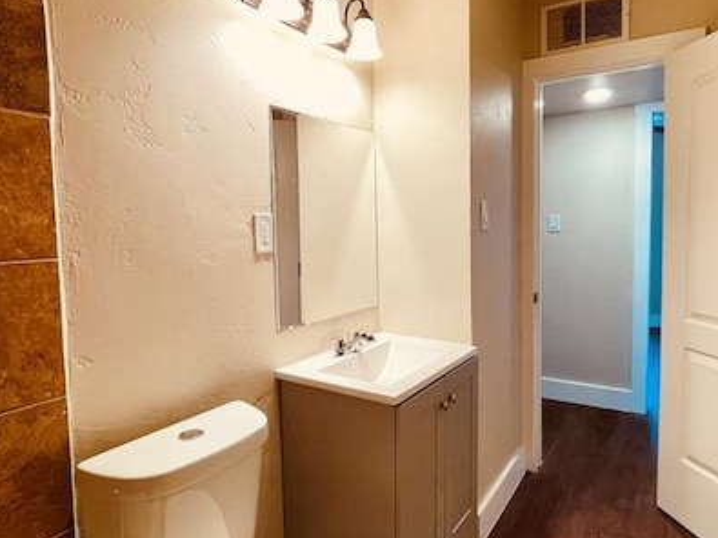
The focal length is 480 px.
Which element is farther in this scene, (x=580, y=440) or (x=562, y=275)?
(x=562, y=275)

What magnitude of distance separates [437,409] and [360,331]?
53cm

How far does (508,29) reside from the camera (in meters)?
2.07

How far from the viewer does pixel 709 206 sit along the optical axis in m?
1.69

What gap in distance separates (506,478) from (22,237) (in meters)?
2.05

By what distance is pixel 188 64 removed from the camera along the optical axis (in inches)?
52.0

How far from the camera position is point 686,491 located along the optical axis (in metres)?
1.87

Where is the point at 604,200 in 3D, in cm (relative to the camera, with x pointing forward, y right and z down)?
(304, 165, -46)

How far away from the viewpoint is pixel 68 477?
1.12 meters

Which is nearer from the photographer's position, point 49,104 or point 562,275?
point 49,104

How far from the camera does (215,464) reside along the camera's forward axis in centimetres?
112

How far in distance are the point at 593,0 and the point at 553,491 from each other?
231 centimetres

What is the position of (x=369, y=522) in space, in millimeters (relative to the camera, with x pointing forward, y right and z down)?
(1442, 39, 755)

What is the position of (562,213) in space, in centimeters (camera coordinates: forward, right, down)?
(321, 143, -39)

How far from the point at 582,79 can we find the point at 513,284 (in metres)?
1.08

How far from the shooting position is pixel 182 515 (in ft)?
3.57

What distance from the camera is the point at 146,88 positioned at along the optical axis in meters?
1.24

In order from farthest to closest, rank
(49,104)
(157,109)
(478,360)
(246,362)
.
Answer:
(478,360) > (246,362) > (157,109) > (49,104)

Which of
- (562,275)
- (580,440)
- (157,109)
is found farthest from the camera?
(562,275)

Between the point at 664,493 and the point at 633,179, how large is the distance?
1879 millimetres

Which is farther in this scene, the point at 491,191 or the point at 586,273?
the point at 586,273

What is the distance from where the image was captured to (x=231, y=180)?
1457mm

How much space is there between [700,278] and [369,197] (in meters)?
1.35
